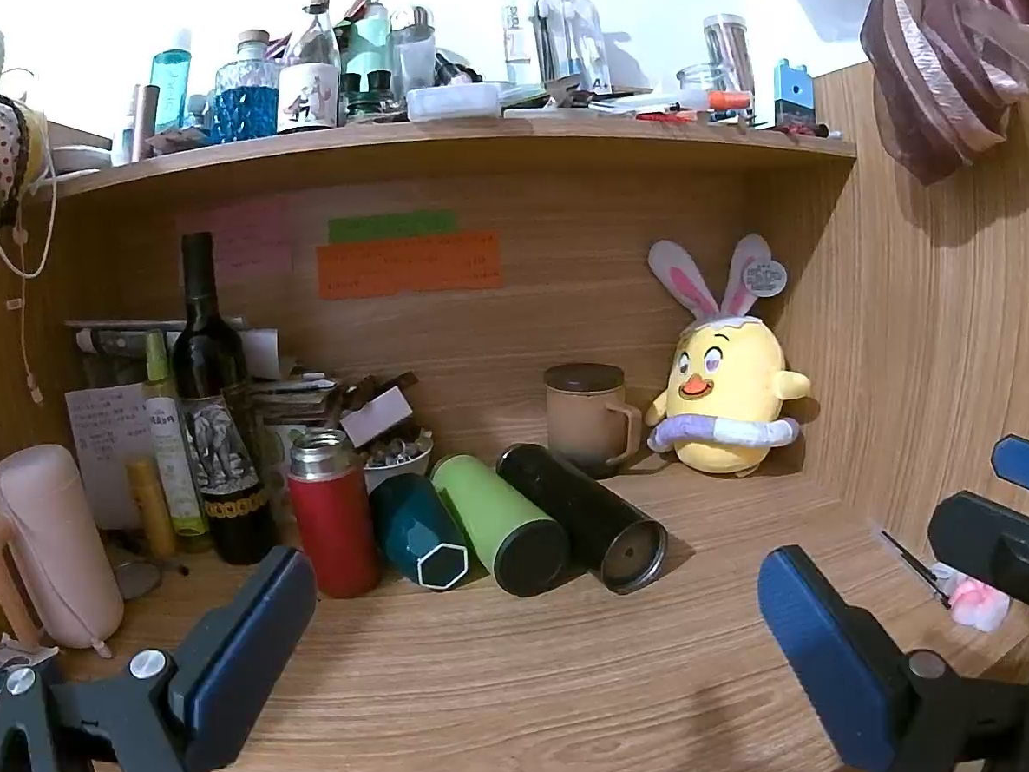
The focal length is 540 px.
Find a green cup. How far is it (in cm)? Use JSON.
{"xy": [521, 544], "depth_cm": 38.3}
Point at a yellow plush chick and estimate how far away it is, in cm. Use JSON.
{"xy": [728, 365], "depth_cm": 54.2}
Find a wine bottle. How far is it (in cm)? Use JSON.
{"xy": [207, 357], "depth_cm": 38.4}
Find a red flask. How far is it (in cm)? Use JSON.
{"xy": [332, 521], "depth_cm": 37.0}
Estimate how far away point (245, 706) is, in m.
0.070
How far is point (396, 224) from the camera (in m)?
0.562
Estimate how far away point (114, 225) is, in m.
0.450
